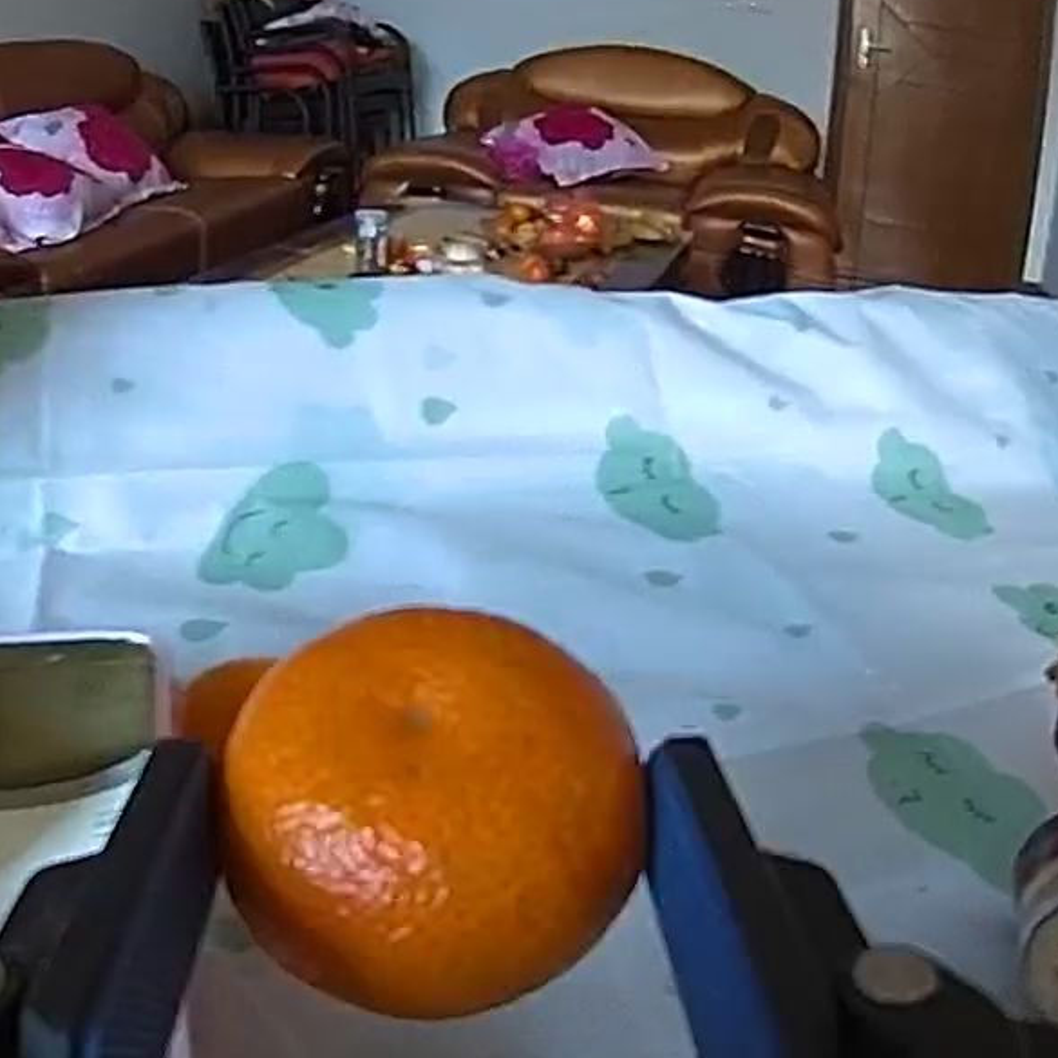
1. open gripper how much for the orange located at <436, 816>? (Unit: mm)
about 44 mm
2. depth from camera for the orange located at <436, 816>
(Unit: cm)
about 10.2 cm
